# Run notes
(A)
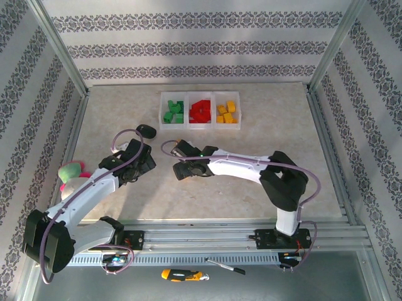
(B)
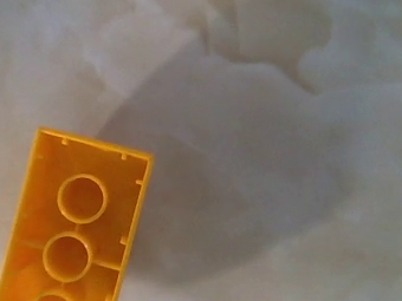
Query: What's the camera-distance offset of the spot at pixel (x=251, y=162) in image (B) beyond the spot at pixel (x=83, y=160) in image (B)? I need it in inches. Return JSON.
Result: {"value_in": 1.0}
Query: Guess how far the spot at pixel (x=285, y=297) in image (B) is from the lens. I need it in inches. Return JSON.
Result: {"value_in": 5.7}
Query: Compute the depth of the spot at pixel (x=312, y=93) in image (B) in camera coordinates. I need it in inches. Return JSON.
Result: {"value_in": 5.8}
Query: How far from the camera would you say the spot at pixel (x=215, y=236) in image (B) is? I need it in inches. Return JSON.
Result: {"value_in": 5.7}
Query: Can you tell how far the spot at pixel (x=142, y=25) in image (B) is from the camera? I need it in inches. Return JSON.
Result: {"value_in": 5.7}
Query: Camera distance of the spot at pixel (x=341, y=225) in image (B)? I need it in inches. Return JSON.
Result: {"value_in": 5.8}
